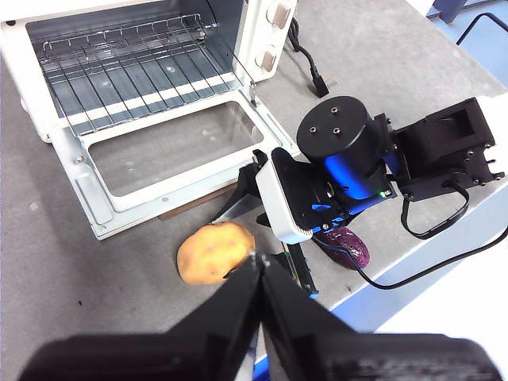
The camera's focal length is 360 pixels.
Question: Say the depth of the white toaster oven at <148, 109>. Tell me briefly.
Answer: It's roughly 0.500 meters from the lens.

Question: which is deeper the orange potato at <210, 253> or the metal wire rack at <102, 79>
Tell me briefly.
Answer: My answer is the metal wire rack.

